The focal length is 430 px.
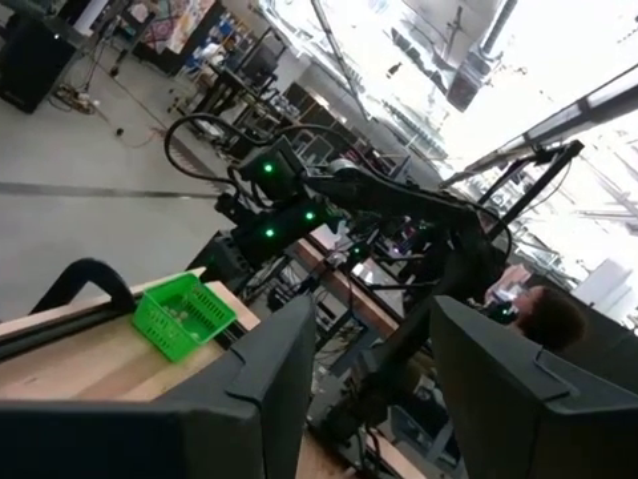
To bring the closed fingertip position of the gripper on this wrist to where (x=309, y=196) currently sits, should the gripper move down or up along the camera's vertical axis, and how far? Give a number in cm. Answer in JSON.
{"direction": "up", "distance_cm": 7.7}

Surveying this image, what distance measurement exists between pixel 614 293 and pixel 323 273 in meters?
3.847

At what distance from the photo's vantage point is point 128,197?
3.054 metres

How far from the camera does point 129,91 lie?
5.023 m

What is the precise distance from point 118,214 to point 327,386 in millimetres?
2360

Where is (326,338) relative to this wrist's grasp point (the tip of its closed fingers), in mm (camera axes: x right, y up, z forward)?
(40, -668, 2884)

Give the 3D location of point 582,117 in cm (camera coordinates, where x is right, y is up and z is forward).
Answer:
(158.2, 73.0, 249.4)

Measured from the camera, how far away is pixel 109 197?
2.857 metres

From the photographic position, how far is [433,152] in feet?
16.101

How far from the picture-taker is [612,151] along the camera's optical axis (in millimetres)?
3742

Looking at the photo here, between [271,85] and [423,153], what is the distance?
199.0cm

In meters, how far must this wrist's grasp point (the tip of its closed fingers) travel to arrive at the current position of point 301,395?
0.033

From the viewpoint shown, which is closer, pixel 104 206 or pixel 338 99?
pixel 104 206

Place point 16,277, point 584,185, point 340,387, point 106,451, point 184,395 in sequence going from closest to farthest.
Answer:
point 106,451 → point 184,395 → point 340,387 → point 16,277 → point 584,185

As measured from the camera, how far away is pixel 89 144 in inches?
129.93

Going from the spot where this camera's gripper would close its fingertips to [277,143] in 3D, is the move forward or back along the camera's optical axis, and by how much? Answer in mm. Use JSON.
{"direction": "forward", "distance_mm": 449}

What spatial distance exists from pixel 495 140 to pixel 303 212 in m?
4.656

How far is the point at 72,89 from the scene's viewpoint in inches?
145.02

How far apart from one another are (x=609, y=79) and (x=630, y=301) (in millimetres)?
2903

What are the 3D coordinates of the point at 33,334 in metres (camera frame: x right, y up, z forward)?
(-0.310, -0.104, 0.479)

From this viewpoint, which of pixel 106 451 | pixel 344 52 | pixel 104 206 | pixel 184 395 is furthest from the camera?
pixel 344 52

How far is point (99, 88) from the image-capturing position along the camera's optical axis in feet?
14.544

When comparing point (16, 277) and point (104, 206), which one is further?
point (104, 206)

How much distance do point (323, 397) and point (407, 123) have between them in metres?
4.570

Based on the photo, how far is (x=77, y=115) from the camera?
3573 mm

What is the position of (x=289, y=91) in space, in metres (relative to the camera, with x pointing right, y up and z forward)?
(-0.352, 1.782, 5.207)

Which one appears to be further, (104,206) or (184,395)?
(104,206)
